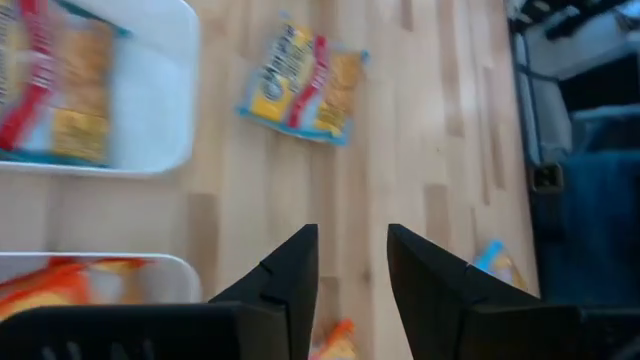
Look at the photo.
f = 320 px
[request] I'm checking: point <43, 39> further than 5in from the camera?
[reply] Yep
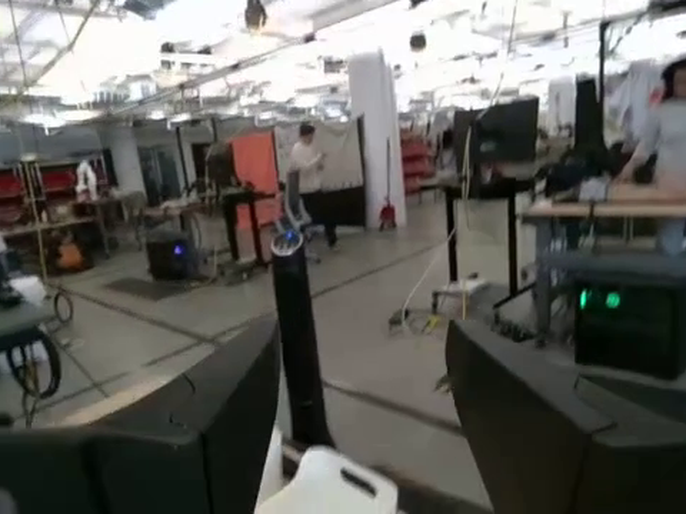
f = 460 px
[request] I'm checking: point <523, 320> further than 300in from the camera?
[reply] Nope
